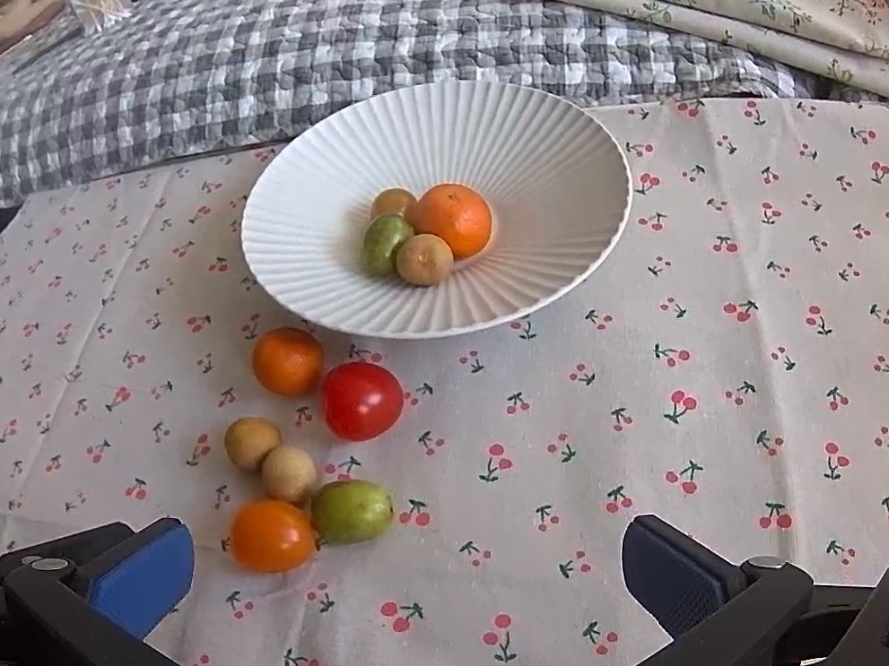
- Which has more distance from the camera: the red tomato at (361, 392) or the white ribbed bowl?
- the white ribbed bowl
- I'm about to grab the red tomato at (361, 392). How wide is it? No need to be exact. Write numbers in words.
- four centimetres
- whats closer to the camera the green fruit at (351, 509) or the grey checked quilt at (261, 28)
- the green fruit
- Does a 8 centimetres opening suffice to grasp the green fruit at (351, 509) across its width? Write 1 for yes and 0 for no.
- 1
